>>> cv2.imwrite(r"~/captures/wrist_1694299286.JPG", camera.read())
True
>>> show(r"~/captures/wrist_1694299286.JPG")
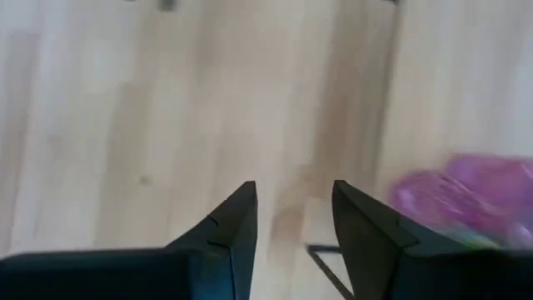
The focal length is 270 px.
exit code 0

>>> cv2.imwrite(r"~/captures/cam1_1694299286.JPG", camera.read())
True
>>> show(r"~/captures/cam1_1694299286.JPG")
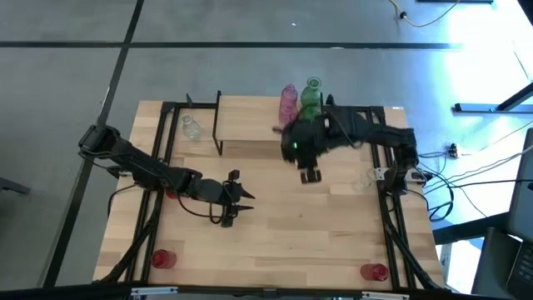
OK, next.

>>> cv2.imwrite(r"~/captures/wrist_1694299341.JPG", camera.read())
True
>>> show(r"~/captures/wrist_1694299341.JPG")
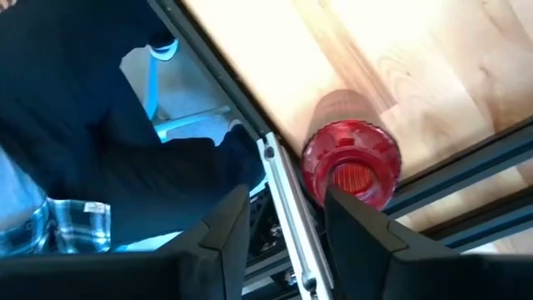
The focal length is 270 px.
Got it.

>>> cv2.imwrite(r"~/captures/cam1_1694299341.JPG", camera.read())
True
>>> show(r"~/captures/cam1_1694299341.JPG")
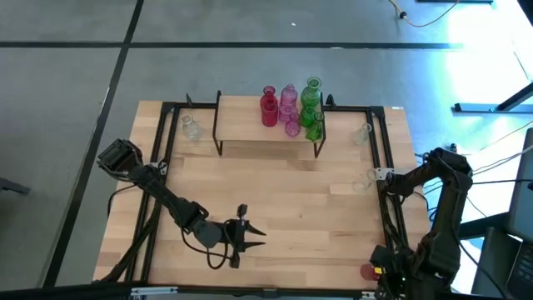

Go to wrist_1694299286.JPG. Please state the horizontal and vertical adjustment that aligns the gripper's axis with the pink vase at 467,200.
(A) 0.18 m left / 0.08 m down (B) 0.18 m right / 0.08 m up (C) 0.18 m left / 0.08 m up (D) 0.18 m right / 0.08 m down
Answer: D
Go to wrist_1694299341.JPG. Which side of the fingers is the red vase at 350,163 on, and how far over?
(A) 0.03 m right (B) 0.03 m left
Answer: A
